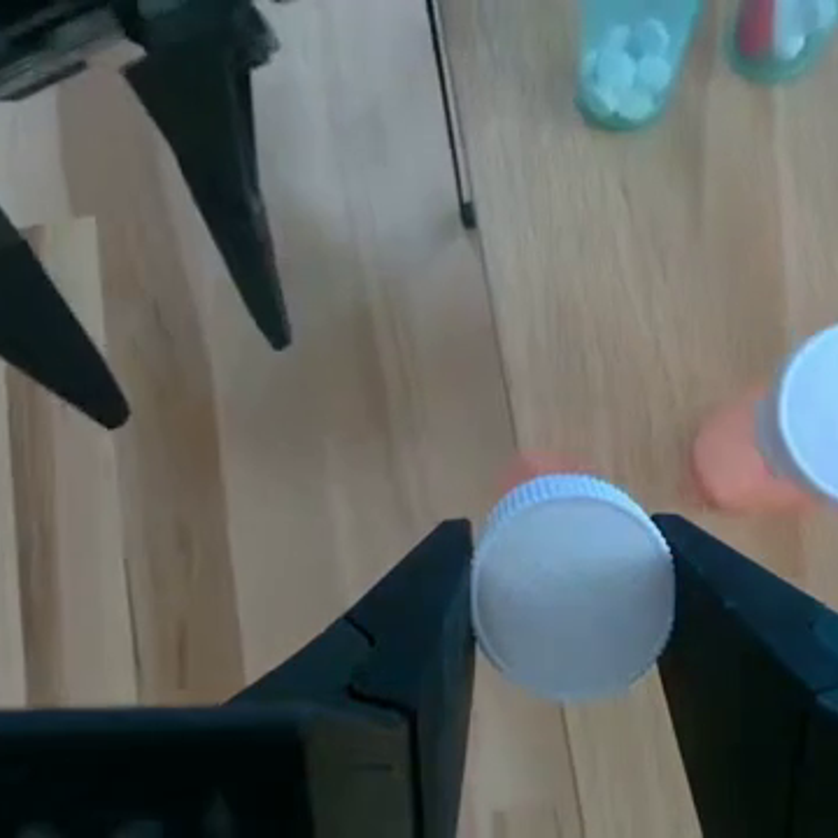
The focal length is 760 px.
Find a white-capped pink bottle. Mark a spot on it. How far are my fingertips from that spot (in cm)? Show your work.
Where the fingertips would meet: at (567, 548), depth ≈ 10.9 cm
White-capped pink bottle: at (576, 580), depth ≈ 9.1 cm
Forward = object depth - fingertip depth = 9.1 - 10.9 = -1.8 cm
Right of the fingertips ≈ -0.1 cm
Down from the fingertips ≈ 0.1 cm
Total distance = sqrt(forward^2 + right^2 + down^2) = sqrt((-1.8)^2 + (-0.1)^2 + 0.1^2) = 1.8 cm
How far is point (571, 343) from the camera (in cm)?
16.7
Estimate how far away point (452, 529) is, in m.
0.102
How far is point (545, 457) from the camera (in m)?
0.163
